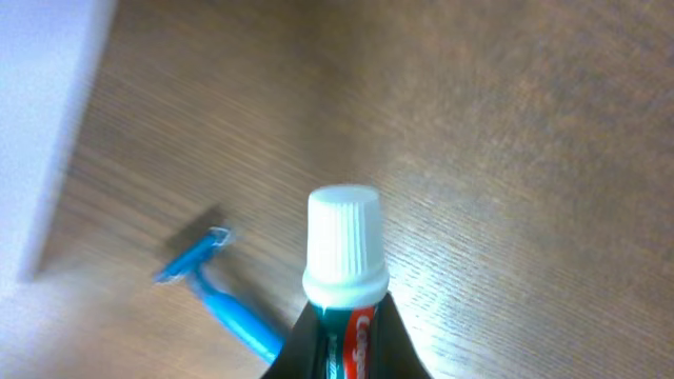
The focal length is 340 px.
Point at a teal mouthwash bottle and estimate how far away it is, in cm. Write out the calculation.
Location: (344, 280)
Opposite edges: (303, 282), (388, 282)
Apparent size = 388 - 303 = 85 px
Actual size ~ 2.0 cm
Distance = focal length * actual size / apparent size = 340 * 2.0 / 85 = 8.0 cm
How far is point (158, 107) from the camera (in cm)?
14.4
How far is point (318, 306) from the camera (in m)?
0.079
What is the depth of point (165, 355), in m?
0.187
